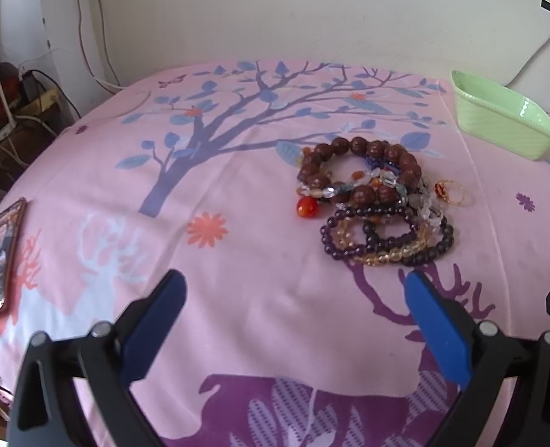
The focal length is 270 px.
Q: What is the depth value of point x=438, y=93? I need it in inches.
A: About 13.8 in.
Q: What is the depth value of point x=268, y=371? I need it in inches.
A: About 5.0 in.
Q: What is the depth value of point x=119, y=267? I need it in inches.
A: About 6.8 in.
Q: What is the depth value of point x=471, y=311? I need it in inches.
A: About 5.0 in.
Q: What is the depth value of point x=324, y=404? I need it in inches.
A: About 4.4 in.
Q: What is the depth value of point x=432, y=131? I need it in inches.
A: About 10.3 in.
